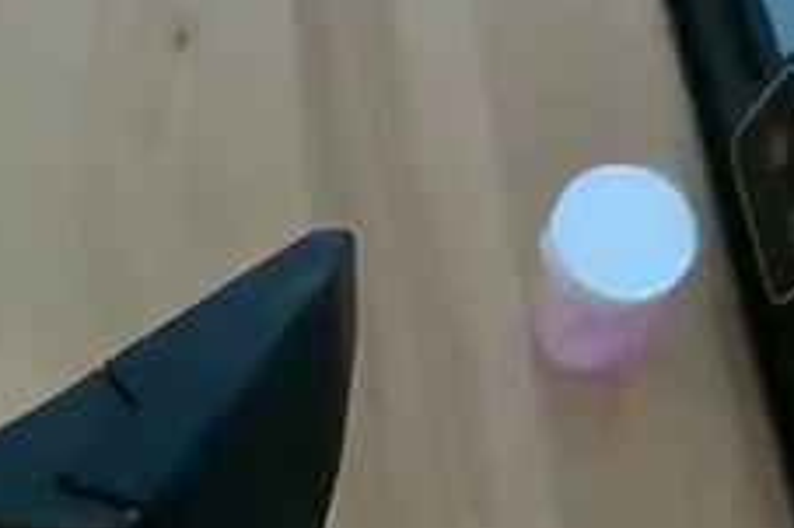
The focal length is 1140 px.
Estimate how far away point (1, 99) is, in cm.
28.1
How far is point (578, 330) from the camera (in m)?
0.234
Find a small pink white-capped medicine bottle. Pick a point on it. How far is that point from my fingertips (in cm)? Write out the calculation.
Where the fingertips would meet: pixel (594, 302), depth ≈ 11.0 cm
Small pink white-capped medicine bottle: pixel (624, 222), depth ≈ 21.1 cm
Ahead = object depth - fingertip depth = 21.1 - 11.0 = 10.1 cm
Right of the fingertips ≈ 1.5 cm
Down from the fingertips ≈ 0.3 cm
Total distance = √(ahead² + right² + down²) = √(10.1² + 1.5² + 0.3²) = 10.2 cm
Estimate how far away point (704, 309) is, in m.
0.269
